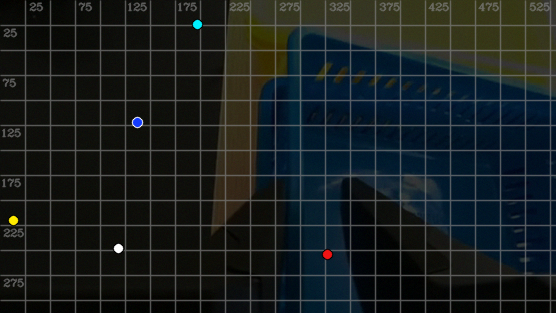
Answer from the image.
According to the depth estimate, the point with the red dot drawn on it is 17.4 cm from the camera.
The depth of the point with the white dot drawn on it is 33.4 cm.
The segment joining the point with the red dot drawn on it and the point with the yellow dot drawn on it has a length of 28.7 cm.
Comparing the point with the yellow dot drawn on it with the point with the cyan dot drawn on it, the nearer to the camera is the point with the yellow dot drawn on it.
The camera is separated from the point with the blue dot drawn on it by 37.7 cm.
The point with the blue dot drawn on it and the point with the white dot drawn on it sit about 11.8 cm from each other.
